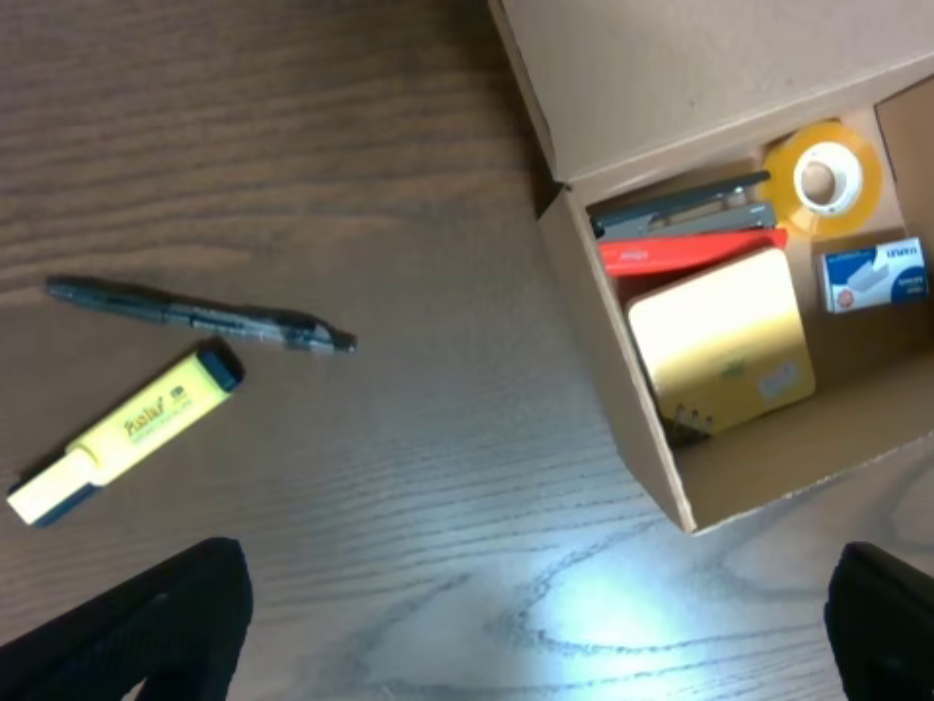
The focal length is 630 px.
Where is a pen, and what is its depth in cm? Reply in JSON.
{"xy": [199, 314], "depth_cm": 29.6}
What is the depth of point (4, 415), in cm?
29.9
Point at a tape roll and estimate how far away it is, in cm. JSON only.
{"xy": [827, 176], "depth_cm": 31.6}
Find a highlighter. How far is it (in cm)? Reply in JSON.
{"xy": [123, 433], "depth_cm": 29.1}
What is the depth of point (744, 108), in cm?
22.0
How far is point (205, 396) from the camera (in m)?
0.294
